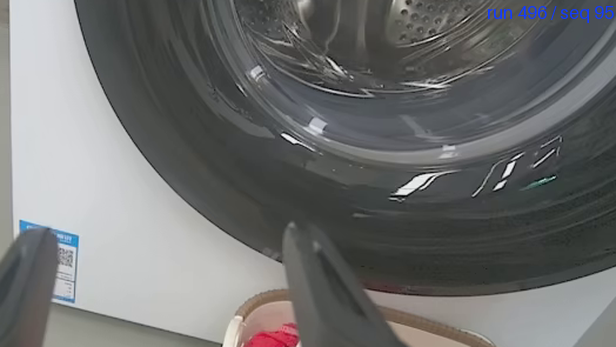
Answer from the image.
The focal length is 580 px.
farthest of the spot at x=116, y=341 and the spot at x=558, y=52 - the spot at x=116, y=341
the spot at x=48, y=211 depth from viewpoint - 555 millimeters
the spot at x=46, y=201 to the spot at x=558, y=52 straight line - 477 millimeters
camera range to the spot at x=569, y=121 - 509 millimeters
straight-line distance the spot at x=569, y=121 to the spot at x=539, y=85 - 37 millimeters
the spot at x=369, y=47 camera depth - 512 millimeters
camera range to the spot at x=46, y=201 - 550 millimeters
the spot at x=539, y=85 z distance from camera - 513 millimeters
